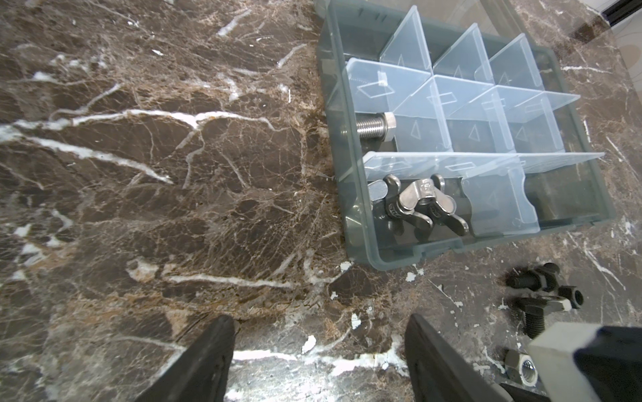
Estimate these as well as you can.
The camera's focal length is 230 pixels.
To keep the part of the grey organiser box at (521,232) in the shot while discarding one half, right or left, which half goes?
Left
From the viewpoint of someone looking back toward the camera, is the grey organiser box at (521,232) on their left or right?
Left
